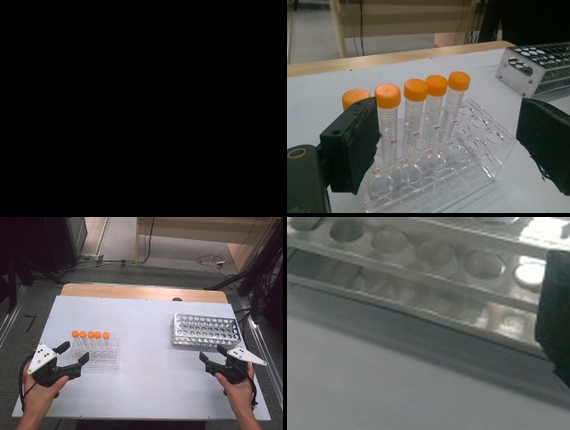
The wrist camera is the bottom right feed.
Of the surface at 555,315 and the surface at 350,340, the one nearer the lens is the surface at 555,315.
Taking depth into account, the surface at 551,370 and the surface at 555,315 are 12.4 centimeters apart.
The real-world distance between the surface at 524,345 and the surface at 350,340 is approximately 8.5 centimeters.
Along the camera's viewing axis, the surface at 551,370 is 21.6 centimeters out.
